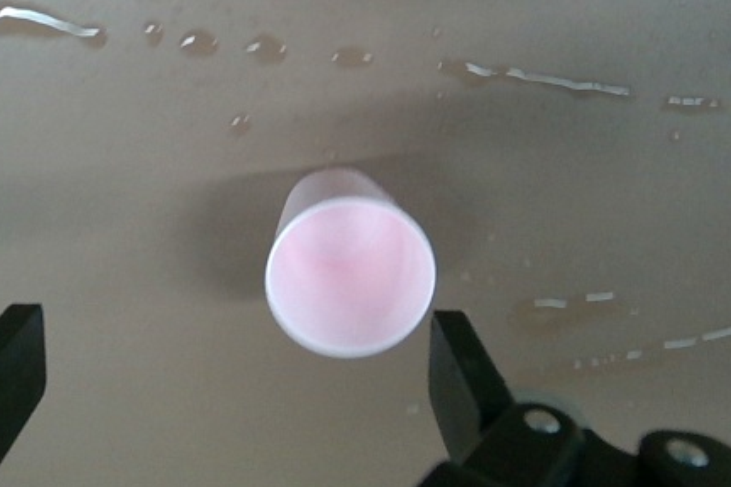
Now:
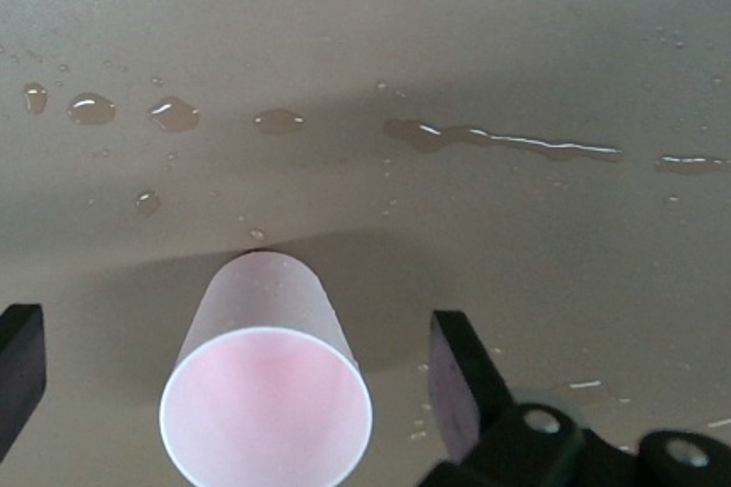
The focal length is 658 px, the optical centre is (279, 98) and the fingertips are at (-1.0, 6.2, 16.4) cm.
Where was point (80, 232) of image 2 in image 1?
[182, 149]
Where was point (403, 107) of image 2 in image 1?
[454, 49]
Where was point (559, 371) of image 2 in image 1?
[577, 282]
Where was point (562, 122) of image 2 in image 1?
[585, 66]
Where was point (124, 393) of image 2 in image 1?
[214, 292]
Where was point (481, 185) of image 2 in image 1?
[517, 117]
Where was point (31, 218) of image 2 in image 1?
[141, 136]
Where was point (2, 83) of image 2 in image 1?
[126, 21]
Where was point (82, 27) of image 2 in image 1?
out of view
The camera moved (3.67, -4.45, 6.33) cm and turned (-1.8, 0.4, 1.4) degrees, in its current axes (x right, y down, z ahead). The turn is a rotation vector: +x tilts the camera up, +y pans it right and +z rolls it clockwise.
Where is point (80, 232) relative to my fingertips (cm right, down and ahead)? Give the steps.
Same point in image 1: (182, 149)
Lens distortion: small
With the camera's turn undone = (182, 149) rotated by (1.8, -0.4, -1.4) degrees = (179, 131)
Shift in y = 131 − 232 = -101 px
Pixels from centre = 131 − 98 = 33 px
Depth = (focal length × move down − pixels from centre × move ahead) ÷ shift = (658 × (-4.45) − 33 × 6.33) ÷ (-101) = (-2928.1 − 208.89) ÷ (-101) = -3136.99 ÷ (-101) = 31.1 cm
Right of the camera = (x − centre x) × depth ÷ focal length = (80 − 279) × 31.1 ÷ 658 = -9.4 cm
Down from the camera = (y − centre y) × depth ÷ focal length = (232 − 98) × 31.1 ÷ 658 = 6.3 cm
Offset = (right, down, depth) − fingertips = (-9.4, 6.3, 31.1) − (-1.0, 6.2, 16.4) = (-8.4, 0.1, 14.7) cm
Between the fingers? no
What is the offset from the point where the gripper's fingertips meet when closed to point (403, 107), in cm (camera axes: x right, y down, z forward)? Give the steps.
Same point in image 1: (454, 49)
Lens distortion: small
With the camera's turn undone = (454, 49) rotated by (1.8, -0.4, -1.4) degrees = (448, 24)
Shift in y = 24 − 107 = -83 px
Pixels from centre = 24 − 98 = -74 px
Depth = (focal length × move down − pixels from centre × move ahead) ÷ shift = (658 × (-4.45) − (-74) × 6.33) ÷ (-83) = (-2928.1 − (-468.42)) ÷ (-83) = -2459.68 ÷ (-83) = 29.6 cm
Right of the camera = (x − centre x) × depth ÷ focal length = (403 − 279) × 29.6 ÷ 658 = 5.6 cm
Down from the camera = (y − centre y) × depth ÷ focal length = (107 − 98) × 29.6 ÷ 658 = 0.4 cm
Offset = (right, down, depth) − fingertips = (5.6, 0.4, 29.6) − (-1.0, 6.2, 16.4) = (6.6, -5.8, 13.2) cm
Between the fingers? no
